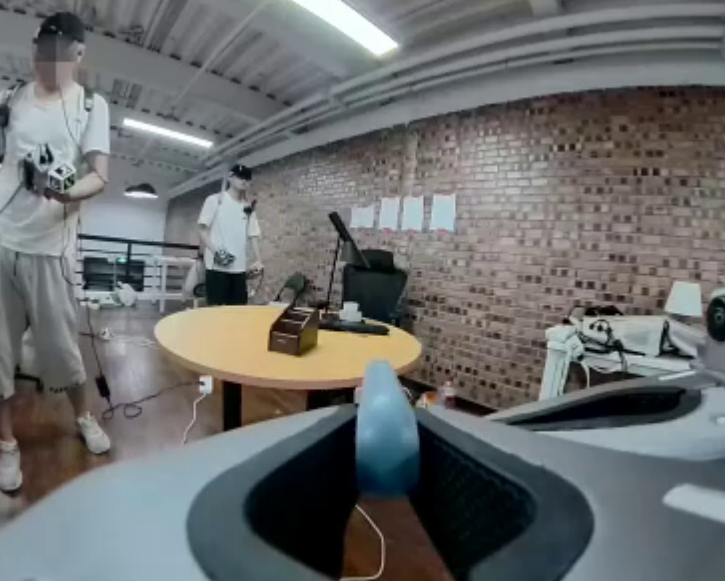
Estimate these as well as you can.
How far back from the lens is the point at [566, 18]?
[A] 0.54 meters
[B] 1.13 meters
=> B
Guess how far the point at [214, 166] is from the lens.
[A] 3.10 meters
[B] 4.79 meters
[C] 7.42 meters
[D] 2.00 meters
=> B
is the camera less than 4 meters away from the point at [410, 290]
[A] No
[B] Yes
=> B
